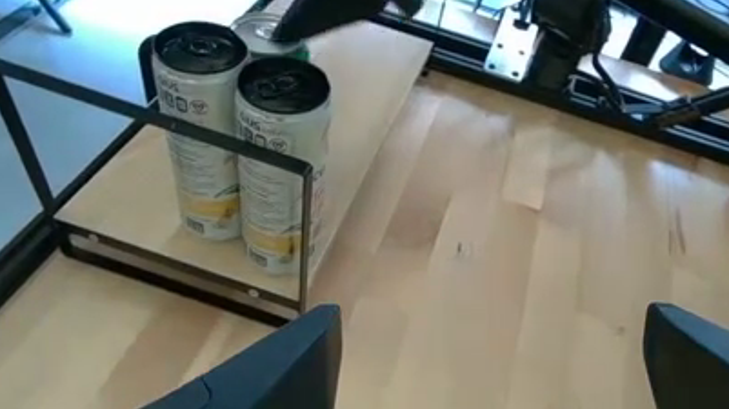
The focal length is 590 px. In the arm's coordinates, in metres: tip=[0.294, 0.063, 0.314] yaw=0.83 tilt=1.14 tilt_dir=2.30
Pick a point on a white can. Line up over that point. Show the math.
White can: pixel (199, 48)
Spot straight below the gripper: below the picture
Gap right in the picture ≈ -0.129 m
Gap up in the picture ≈ 0.260 m
Picture right, in the arm's axes = (cos(yaw), sin(yaw)) = (cos(0.83), sin(0.83)) = (0.675, 0.738)
Picture up, in the arm's axes = (-sin(yaw), cos(yaw)) = (-0.738, 0.675)
Move = gap right × picture right + gap up × picture up = -0.129 × (0.675, 0.738) + 0.260 × (-0.738, 0.675) = (-0.279, 0.080) m
Target = tip + move = (0.294, 0.063) + (-0.279, 0.080) = (0.015, 0.143) m
Length of the move = √((-0.279)² + 0.080²) = 0.290 m
Lined up already (within 0.02 m)? 0.290 ≥ 0.02, so no
